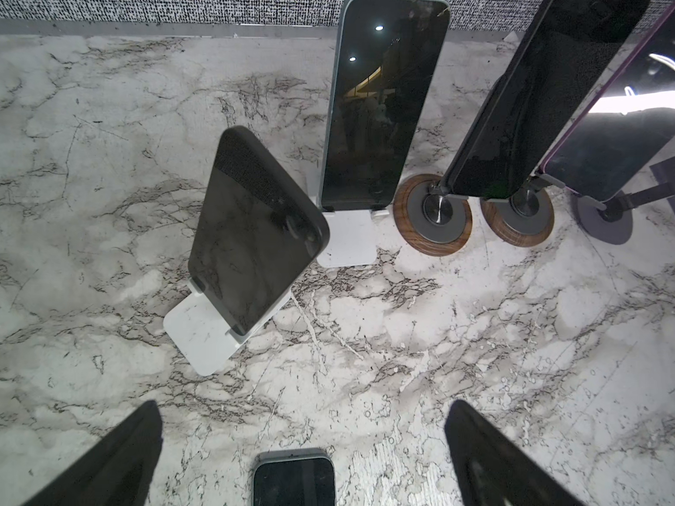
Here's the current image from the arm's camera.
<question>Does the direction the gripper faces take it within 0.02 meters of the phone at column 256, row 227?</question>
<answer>No.</answer>
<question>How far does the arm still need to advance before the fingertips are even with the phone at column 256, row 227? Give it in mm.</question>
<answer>84 millimeters.</answer>
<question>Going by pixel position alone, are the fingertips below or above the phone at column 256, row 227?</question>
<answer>Below.</answer>
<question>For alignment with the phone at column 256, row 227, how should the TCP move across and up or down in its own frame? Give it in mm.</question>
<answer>Left 23 millimeters, up 28 millimeters.</answer>
